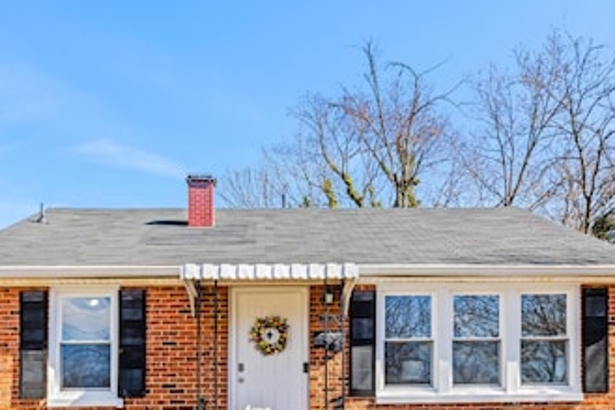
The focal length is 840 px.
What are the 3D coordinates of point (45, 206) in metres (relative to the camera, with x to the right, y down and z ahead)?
(-4.14, 0.03, 13.23)

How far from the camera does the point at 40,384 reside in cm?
1007

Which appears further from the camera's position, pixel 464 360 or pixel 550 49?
pixel 550 49

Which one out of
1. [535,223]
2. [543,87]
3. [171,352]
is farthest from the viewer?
[543,87]

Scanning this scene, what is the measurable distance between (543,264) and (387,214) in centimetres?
371

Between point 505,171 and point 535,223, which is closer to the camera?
point 535,223

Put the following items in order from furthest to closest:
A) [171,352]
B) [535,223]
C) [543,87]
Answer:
[543,87], [535,223], [171,352]

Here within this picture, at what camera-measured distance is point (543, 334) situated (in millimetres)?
10881

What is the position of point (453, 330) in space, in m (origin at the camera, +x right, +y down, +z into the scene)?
(1.87, 1.61, 10.75)

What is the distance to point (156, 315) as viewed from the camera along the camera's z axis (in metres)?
10.4

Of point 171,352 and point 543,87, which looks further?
point 543,87

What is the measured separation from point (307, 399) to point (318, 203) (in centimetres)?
1890

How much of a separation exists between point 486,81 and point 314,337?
18.0m

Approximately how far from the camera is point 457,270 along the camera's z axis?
10487mm

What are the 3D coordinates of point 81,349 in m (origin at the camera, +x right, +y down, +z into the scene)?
(-2.83, 1.80, 10.31)

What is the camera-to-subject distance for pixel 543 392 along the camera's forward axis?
1075 cm

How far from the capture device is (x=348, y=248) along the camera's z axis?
449 inches

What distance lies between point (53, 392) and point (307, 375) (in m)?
3.18

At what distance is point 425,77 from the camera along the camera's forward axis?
28310 millimetres

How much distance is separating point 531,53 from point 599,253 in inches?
620

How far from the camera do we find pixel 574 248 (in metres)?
11.6

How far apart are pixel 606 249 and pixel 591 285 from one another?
0.93 m

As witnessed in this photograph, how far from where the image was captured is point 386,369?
10674 mm
